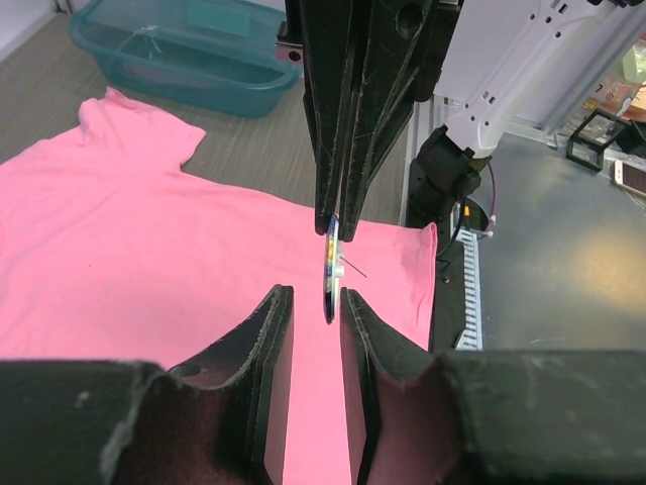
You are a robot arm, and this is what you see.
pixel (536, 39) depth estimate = 41.2 cm
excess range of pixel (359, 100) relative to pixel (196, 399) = 9.5 cm
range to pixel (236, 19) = 75.0 cm
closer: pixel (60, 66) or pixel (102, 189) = pixel (102, 189)
